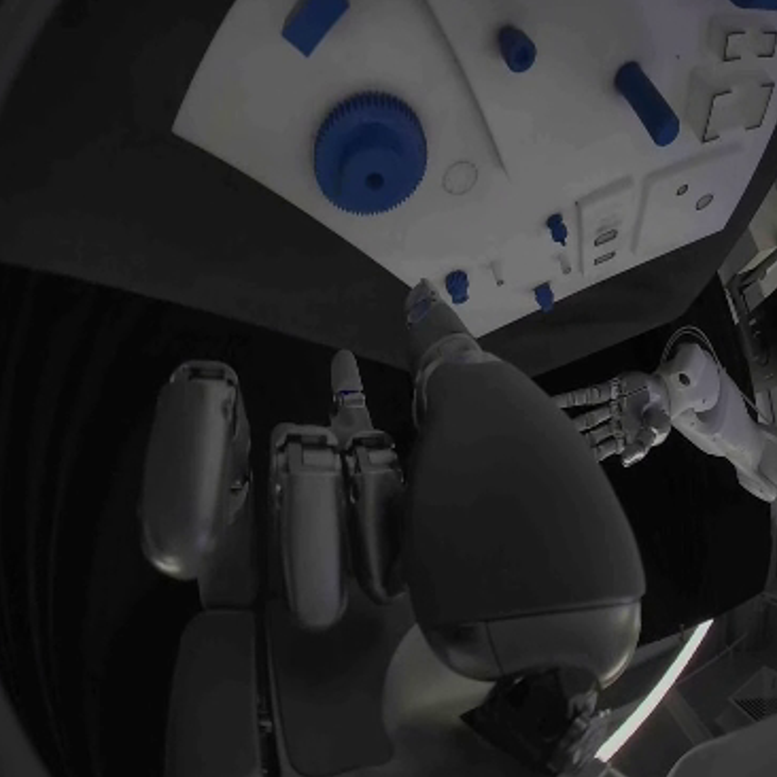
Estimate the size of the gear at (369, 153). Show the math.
Physical span ≈ 5.5 cm
Edge pixels: (369, 92), (369, 215)
Apparent span = 215 - 92 = 123 px
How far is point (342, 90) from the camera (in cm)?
10.3
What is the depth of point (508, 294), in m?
0.314
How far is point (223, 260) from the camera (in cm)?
17.8
